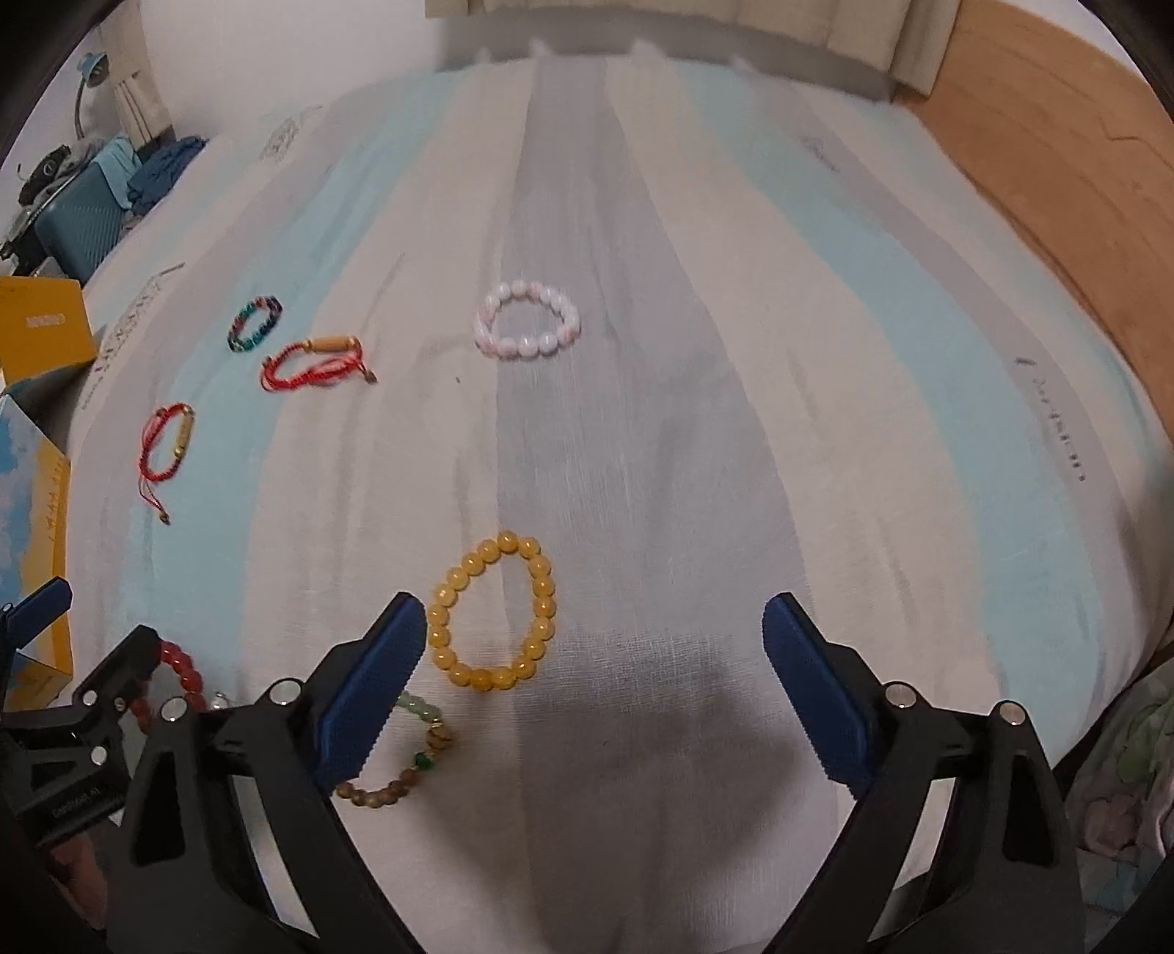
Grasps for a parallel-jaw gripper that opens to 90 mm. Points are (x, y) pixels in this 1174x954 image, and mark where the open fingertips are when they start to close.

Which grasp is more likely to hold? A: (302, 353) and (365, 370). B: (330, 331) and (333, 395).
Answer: B

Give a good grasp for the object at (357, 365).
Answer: [[306, 413], [346, 321]]

